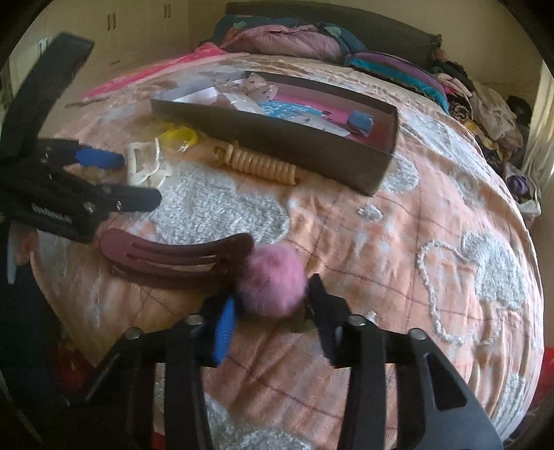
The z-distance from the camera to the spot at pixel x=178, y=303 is 11 centimetres.
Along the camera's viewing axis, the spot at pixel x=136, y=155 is 16 centimetres out.
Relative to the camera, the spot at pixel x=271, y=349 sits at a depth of 10 centimetres.
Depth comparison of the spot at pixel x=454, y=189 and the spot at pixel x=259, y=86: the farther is the spot at pixel x=259, y=86.
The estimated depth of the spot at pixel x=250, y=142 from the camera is 19 centimetres.
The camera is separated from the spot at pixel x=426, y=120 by 40 centimetres.
